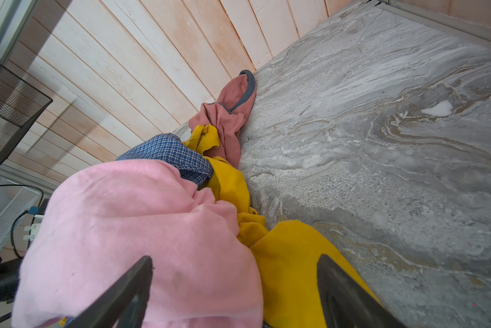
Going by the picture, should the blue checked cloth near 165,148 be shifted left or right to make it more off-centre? left
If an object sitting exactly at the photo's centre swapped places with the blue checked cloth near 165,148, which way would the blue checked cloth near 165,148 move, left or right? right
